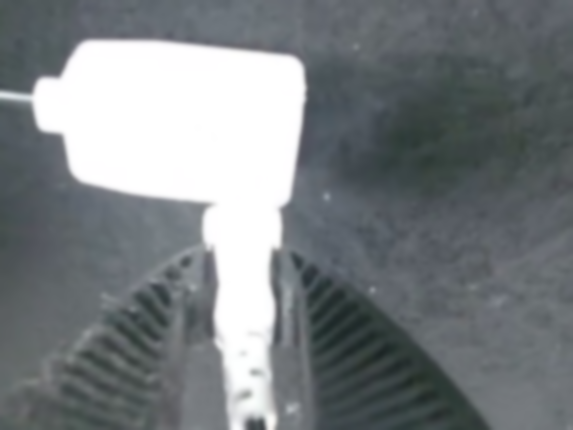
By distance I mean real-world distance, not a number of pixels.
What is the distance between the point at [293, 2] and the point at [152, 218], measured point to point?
about 7.2 centimetres
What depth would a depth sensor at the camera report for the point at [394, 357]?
about 10.0 centimetres
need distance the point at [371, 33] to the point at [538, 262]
about 8.0 centimetres
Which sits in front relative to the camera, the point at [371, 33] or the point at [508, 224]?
the point at [371, 33]
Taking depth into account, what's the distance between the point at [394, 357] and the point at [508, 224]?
about 7.5 centimetres
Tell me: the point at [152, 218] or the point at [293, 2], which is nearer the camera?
the point at [293, 2]
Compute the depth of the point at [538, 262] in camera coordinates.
about 17.0 centimetres
